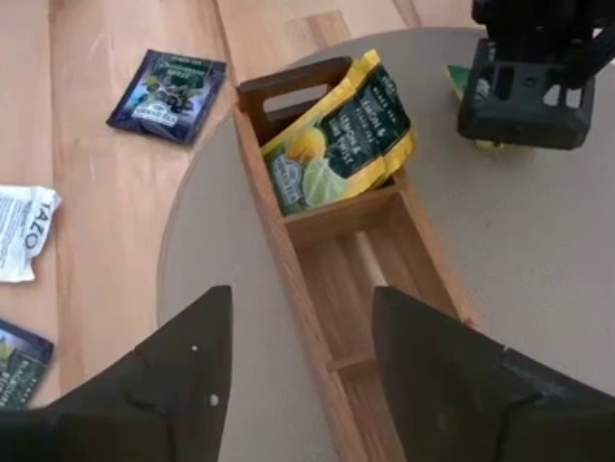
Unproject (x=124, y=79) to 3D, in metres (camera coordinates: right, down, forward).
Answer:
(-0.138, -0.114, 0.364)

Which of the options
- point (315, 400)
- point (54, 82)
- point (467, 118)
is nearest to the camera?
point (467, 118)

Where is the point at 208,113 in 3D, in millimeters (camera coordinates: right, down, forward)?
(-71, -83, 351)

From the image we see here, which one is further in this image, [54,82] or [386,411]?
[54,82]

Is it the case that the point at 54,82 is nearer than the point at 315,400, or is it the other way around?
the point at 315,400

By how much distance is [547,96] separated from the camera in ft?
0.805

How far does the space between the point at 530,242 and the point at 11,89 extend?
14.91 inches

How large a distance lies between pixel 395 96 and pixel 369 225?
7.5 cm

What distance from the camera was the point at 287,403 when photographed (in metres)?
0.270

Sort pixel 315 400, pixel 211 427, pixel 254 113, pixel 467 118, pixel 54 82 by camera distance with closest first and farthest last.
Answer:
pixel 211 427, pixel 467 118, pixel 315 400, pixel 254 113, pixel 54 82

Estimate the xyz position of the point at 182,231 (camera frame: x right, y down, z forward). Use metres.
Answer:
(-0.080, 0.000, 0.311)

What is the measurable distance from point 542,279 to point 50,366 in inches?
11.31

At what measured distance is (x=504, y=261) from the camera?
308mm

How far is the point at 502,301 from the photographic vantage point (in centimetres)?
29.7

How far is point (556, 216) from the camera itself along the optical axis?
321 millimetres

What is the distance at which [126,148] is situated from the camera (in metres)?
0.337

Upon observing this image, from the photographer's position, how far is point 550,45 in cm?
25.0

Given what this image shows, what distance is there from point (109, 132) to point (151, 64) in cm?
6.4

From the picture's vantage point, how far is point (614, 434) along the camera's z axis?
4.8cm

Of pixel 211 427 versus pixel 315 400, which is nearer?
pixel 211 427

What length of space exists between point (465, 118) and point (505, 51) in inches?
1.62

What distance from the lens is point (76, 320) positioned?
286mm

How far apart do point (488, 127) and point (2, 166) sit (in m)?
0.310
